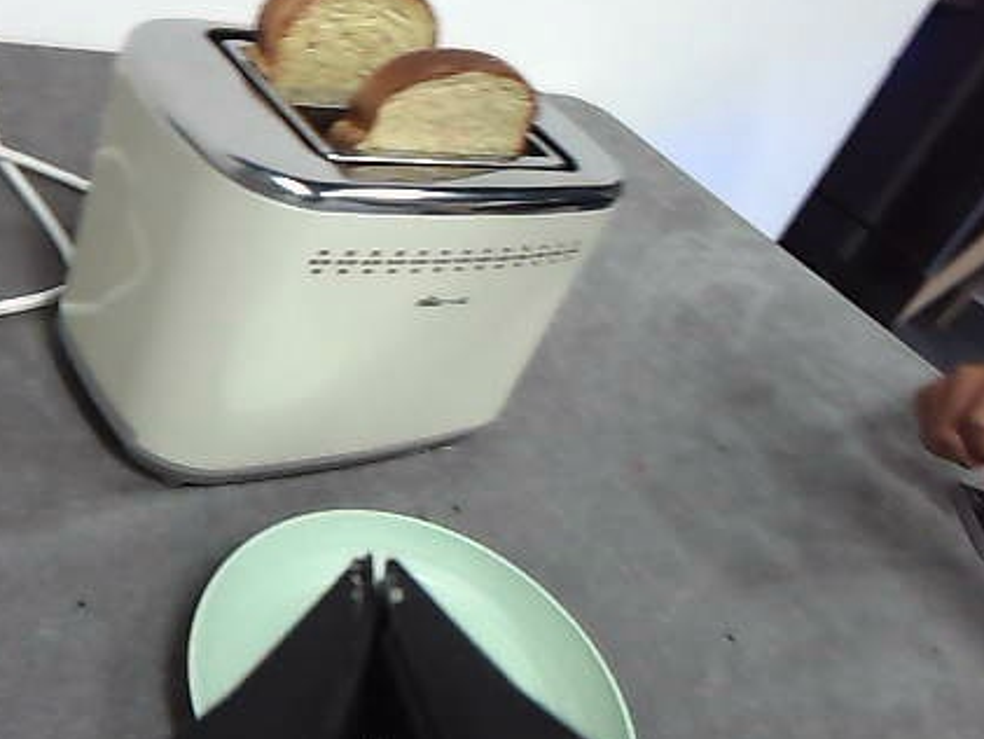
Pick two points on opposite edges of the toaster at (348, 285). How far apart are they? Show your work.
Actual size ≈ 24.7 cm
Endpoints: (77, 226), (545, 329)
Size in the image = sqrt((545 - 77)^2 + (329 - 226)^2) = 479 px
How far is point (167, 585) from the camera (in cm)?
47.3
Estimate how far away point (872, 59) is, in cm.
162.0
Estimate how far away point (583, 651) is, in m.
0.50
